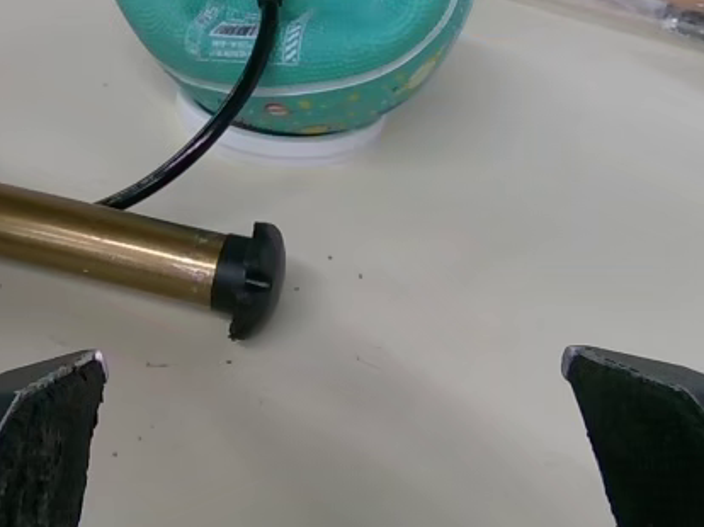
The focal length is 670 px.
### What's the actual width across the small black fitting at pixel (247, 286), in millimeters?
25 mm

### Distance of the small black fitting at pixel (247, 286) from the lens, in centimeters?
23.9 cm

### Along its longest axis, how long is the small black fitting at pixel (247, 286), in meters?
0.044 m

